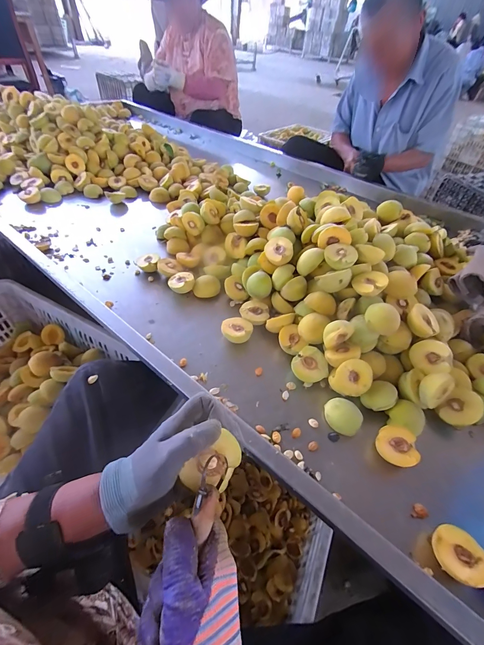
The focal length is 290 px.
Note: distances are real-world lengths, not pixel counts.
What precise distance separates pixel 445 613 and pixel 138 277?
0.729m

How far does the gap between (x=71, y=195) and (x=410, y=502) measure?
119.0 cm

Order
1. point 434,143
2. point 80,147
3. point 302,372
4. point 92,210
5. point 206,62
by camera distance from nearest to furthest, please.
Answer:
point 302,372 < point 92,210 < point 80,147 < point 434,143 < point 206,62

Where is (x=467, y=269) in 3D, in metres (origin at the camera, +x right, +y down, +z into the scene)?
(0.489, -0.116, 0.635)

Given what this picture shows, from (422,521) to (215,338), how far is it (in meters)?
0.424

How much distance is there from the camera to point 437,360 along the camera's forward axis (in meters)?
0.502

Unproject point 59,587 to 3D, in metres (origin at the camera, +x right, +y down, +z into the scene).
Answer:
(-0.172, 0.250, 0.276)

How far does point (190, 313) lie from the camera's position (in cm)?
64.1

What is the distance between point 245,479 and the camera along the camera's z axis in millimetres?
603

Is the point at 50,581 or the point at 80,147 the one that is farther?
the point at 80,147

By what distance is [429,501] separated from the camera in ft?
1.346

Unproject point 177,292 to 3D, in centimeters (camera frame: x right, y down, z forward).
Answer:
(-14.5, -6.8, 65.9)

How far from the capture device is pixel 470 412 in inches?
18.44

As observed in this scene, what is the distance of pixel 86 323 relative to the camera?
2.519 ft

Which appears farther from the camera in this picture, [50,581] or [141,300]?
[141,300]

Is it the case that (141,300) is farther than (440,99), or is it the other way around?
(440,99)

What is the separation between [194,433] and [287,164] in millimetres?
1344

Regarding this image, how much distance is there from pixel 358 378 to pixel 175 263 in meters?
0.481

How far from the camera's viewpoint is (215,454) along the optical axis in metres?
0.280

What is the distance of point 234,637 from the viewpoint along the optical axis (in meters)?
0.213

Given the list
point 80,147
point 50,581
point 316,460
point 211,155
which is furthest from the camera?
point 211,155

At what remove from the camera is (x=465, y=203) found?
153.4cm

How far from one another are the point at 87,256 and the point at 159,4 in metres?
1.991
